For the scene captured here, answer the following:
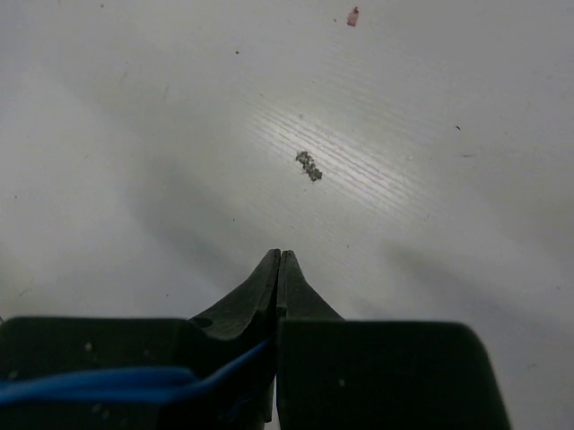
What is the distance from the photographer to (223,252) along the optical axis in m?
0.32

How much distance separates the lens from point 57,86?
0.42m

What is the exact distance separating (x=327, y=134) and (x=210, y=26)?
161 millimetres

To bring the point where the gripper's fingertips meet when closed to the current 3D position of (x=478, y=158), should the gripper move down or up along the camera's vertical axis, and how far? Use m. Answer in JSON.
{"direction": "up", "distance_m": 0.055}

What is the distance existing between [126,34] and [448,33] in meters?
0.32

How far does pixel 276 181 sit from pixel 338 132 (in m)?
0.07

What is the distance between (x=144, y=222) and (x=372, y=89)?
10.15 inches

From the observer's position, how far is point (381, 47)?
260 millimetres

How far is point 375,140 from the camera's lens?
0.26 metres

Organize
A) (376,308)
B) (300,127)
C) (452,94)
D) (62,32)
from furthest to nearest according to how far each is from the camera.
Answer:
(62,32), (300,127), (376,308), (452,94)

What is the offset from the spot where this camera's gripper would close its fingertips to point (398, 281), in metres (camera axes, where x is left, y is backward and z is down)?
(-0.081, -0.107, 0.031)

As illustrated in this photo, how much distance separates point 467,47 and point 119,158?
342mm

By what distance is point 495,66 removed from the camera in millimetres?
229

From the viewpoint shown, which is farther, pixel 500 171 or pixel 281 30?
pixel 281 30

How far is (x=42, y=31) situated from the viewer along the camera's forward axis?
0.44 m

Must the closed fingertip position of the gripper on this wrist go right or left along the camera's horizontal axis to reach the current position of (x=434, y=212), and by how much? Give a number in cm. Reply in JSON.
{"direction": "right", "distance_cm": 10.3}

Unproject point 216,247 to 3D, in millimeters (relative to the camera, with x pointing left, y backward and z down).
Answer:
(72, -325, 33)

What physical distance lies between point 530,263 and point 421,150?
101 mm

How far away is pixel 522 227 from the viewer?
0.22m

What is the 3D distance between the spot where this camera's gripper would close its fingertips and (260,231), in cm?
15.8

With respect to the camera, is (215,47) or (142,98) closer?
(215,47)

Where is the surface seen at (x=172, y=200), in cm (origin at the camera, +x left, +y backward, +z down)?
(12.1, -34.7, -1.2)

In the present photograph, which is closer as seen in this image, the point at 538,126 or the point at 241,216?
the point at 538,126

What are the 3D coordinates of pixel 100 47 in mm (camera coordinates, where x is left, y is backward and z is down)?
(219, -392, -185)

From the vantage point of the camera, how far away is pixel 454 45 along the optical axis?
23.9 centimetres

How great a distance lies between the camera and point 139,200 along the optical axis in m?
0.37

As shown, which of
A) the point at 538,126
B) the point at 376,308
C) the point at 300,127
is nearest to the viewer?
the point at 538,126
